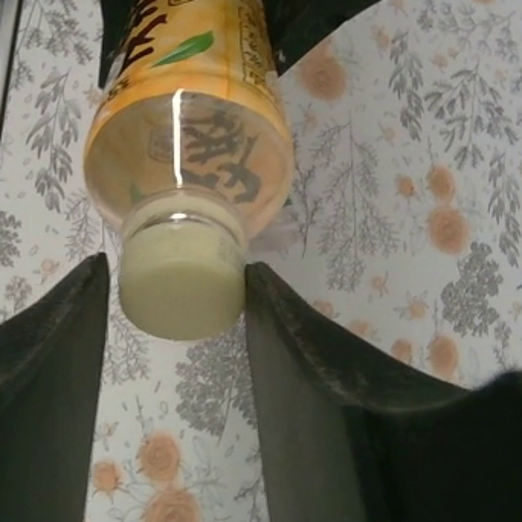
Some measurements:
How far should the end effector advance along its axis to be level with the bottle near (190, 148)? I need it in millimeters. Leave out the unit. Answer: 26
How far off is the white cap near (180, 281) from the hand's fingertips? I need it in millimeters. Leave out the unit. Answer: 16
